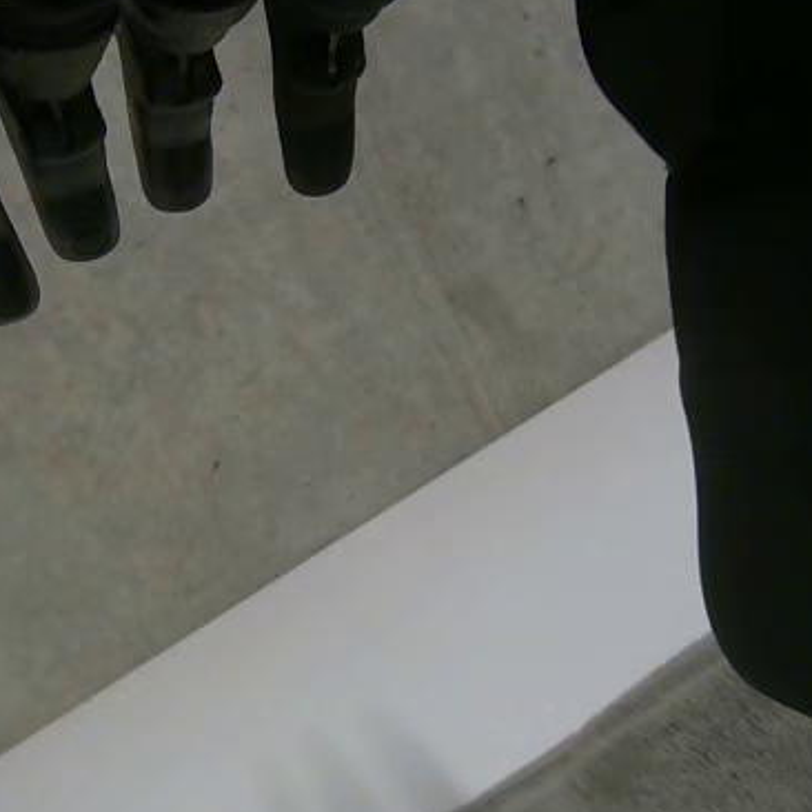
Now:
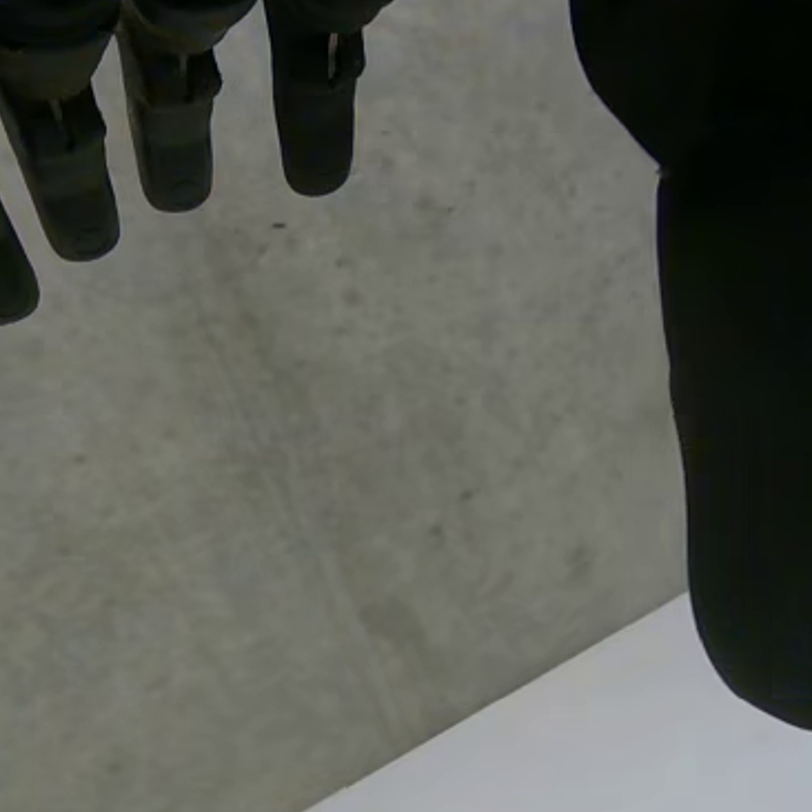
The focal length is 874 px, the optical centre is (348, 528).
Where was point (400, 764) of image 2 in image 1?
[496, 446]
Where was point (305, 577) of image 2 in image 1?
[387, 260]
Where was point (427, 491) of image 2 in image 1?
[508, 159]
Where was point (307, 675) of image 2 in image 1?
[397, 363]
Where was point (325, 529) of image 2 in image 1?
[404, 206]
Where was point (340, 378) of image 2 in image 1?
[409, 33]
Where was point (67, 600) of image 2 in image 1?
[150, 296]
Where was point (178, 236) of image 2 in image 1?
out of view
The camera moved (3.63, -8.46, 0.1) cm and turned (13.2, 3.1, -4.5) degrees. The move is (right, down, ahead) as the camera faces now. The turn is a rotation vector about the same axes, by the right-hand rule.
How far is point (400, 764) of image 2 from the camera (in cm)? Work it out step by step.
In image 1: (496, 446)
Lens distortion: small
With the camera's turn undone = (496, 446) rotated by (-13.2, -3.1, 4.5) degrees = (446, 658)
Shift in y = 658 - 764 = -106 px
Pixels from centre = 658 - 528 = 130 px
Depth = (focal length * move down - pixels from centre * move ahead) / shift = (874 * (-8.46) - 130 * 0.1) / (-106) = (-7394.04 - 13) / (-106) = -7407.04 / (-106) = 69.9 cm
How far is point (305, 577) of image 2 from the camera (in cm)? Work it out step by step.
In image 1: (387, 260)
Lens distortion: small
With the camera's turn undone = (387, 260) rotated by (-13.2, -3.1, 4.5) degrees = (351, 471)
Shift in y = 471 - 577 = -106 px
Pixels from centre = 471 - 528 = -57 px
Depth = (focal length * move down - pixels from centre * move ahead) / shift = (874 * (-8.46) - (-57) * 0.1) / (-106) = (-7394.04 - (-5.7)) / (-106) = -7388.34 / (-106) = 69.7 cm
